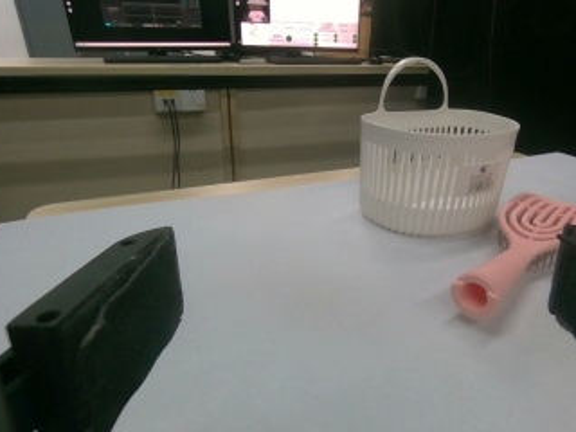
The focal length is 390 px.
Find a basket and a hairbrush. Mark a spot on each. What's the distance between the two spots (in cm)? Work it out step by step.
Basket: at (436, 152), depth ≈ 33.1 cm
Hairbrush: at (533, 216), depth ≈ 34.9 cm
Offset across the image ≈ 10.8 cm
Depth offset = 34.9 - 33.1 = 1.8 cm
Total distance = √(offset across the image² + depth offset²) = √(10.8² + 1.8²) = 10.9 cm
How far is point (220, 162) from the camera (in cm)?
153.1
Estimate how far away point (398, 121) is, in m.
0.419
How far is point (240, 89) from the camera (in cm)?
145.7
